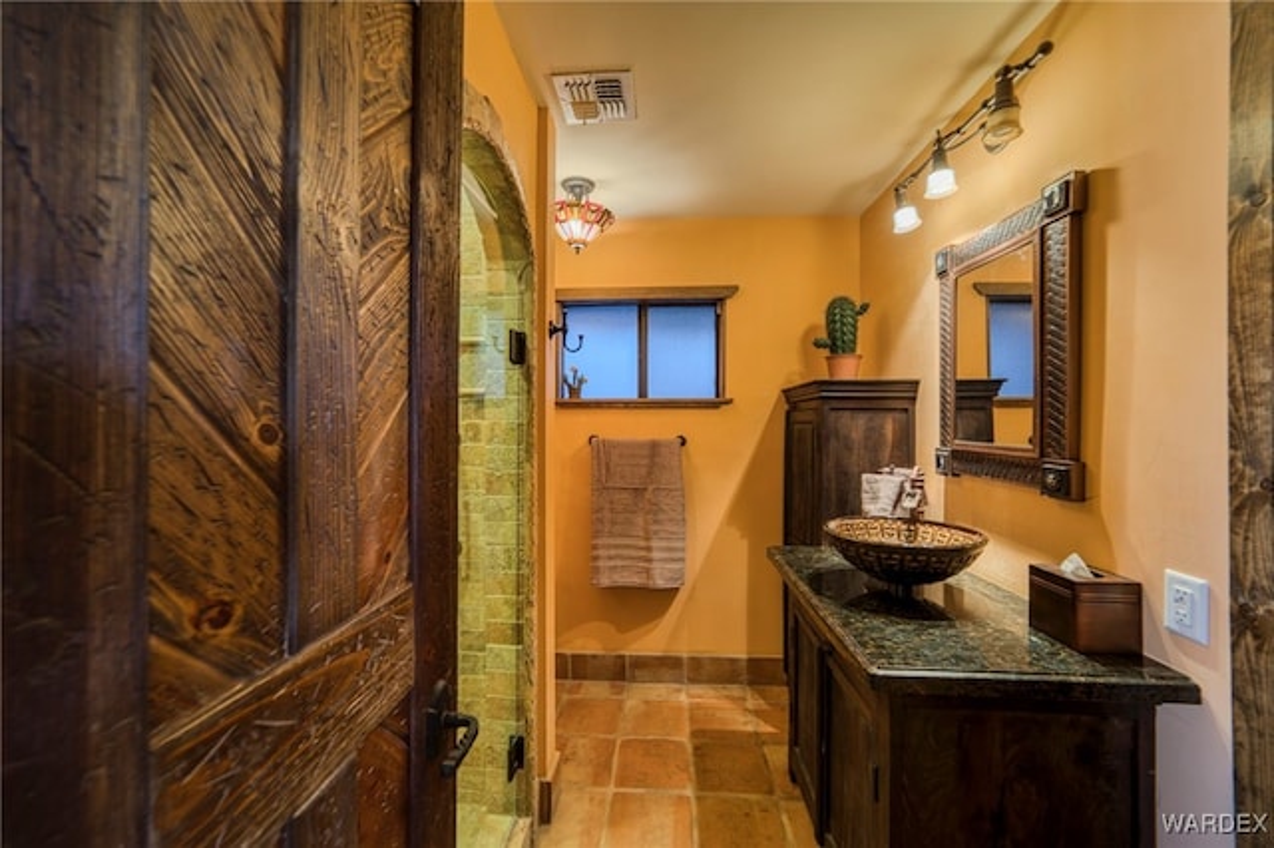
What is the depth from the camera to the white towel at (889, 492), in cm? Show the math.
Opposite edges: (860, 492), (925, 492)
Actual size across the view ~ 24.1 cm
Size in pixels = 925 - 860 = 65 px
Focal length ~ 540 px
Distance from the camera = focal length * actual size / size in pixels = 540 * 24.1 / 65 = 200.2 cm
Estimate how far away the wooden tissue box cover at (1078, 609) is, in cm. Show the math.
Opposite edges: (1028, 609), (1142, 609)
Actual size across the view ~ 25.4 cm
Size in pixels = 1142 - 1028 = 114 px
Distance from the camera = focal length * actual size / size in pixels = 540 * 25.4 / 114 = 120.3 cm
